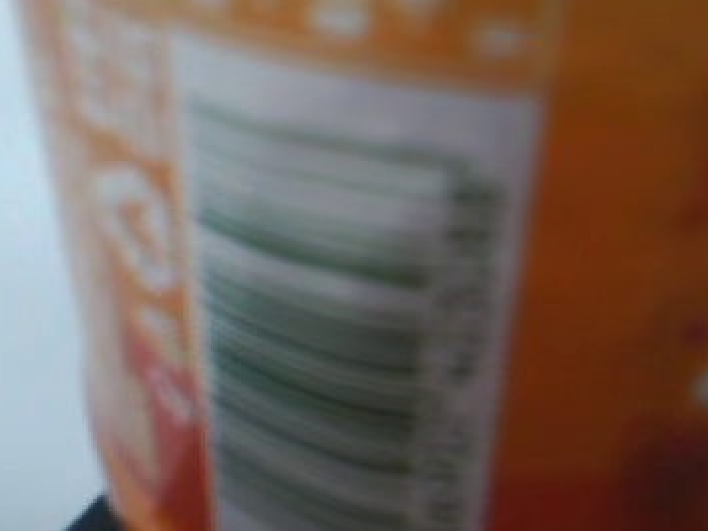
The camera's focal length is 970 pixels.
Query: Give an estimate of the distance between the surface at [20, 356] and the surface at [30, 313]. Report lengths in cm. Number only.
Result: 1.7
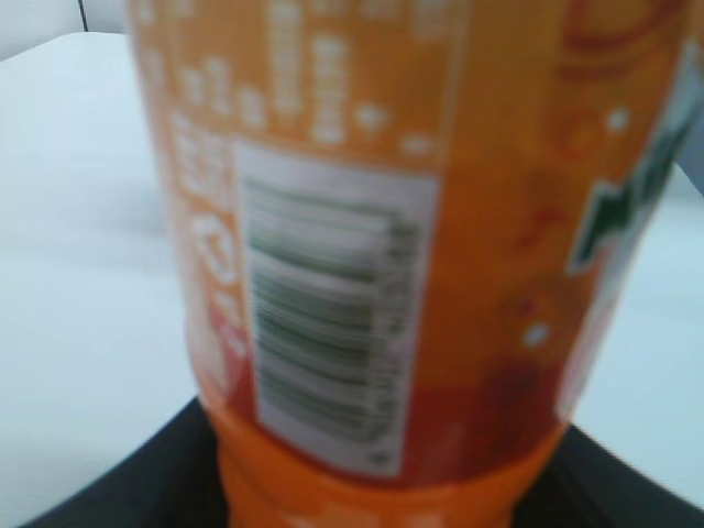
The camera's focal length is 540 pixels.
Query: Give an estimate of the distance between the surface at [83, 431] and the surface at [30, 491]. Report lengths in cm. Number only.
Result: 2.5
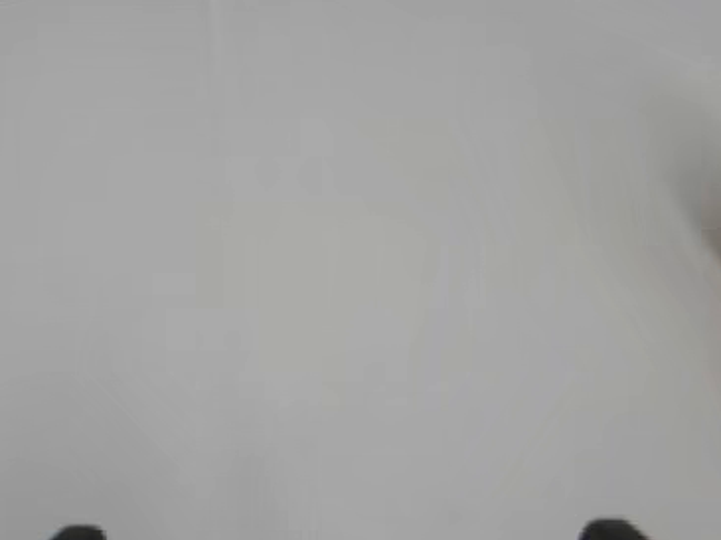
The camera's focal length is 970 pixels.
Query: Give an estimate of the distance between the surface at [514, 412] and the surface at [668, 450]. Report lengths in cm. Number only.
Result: 5.7
